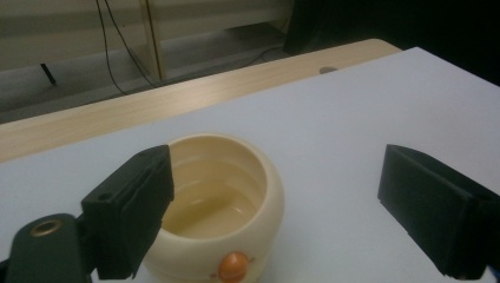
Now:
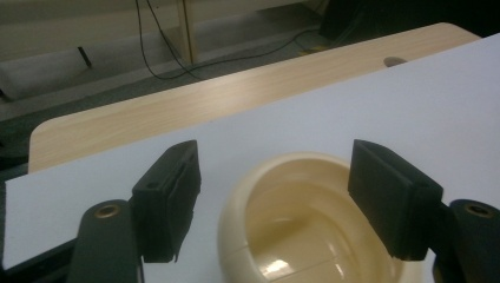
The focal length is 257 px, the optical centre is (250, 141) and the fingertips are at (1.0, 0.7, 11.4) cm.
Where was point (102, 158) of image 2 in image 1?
[44, 155]
